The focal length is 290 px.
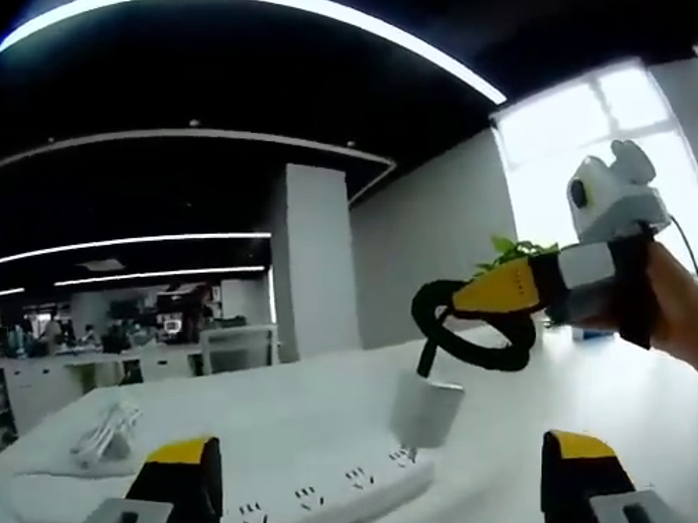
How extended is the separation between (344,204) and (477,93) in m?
1.899

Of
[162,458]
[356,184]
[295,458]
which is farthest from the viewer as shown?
[356,184]

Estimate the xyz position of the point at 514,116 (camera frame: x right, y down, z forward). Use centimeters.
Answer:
(148.3, -143.0, 220.6)

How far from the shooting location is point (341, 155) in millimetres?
3121

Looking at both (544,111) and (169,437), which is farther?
(544,111)

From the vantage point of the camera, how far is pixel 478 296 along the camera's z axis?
15.6 centimetres

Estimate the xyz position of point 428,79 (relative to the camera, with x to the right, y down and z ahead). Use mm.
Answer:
(642, -1636, 2168)

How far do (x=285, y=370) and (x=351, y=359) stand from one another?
0.230 metres

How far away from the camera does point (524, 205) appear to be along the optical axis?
7.201ft

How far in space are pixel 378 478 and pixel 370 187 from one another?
376.7cm

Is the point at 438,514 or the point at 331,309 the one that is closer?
the point at 438,514

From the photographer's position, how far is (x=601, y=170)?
0.145m

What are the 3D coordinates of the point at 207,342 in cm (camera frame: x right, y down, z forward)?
(-75.4, 39.6, 137.4)

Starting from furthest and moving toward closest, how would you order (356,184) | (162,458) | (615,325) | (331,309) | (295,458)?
(356,184)
(331,309)
(295,458)
(615,325)
(162,458)

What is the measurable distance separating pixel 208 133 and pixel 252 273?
10.037 feet

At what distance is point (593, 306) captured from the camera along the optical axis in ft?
0.443

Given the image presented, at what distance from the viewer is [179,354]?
185.1cm

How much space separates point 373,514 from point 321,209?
3.158m

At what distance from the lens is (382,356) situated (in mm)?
966

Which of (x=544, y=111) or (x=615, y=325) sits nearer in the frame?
(x=615, y=325)

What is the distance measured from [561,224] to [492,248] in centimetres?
66.8

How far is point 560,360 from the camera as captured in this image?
523 millimetres

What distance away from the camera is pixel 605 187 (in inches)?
5.53
